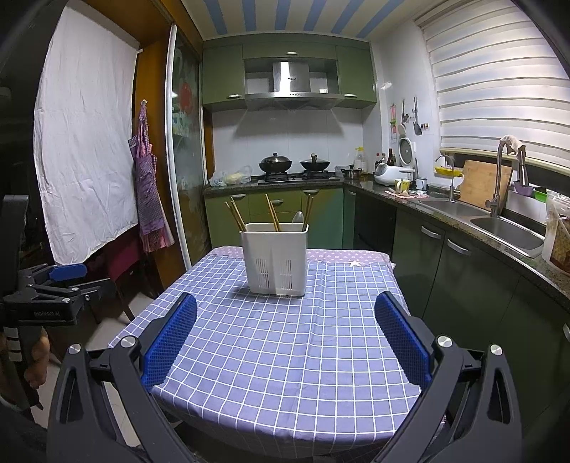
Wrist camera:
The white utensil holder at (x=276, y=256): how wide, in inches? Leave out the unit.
5.5
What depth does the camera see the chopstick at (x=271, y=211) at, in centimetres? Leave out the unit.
51.2
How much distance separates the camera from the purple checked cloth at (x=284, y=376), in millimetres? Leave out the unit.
292
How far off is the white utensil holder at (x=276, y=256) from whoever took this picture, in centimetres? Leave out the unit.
47.2
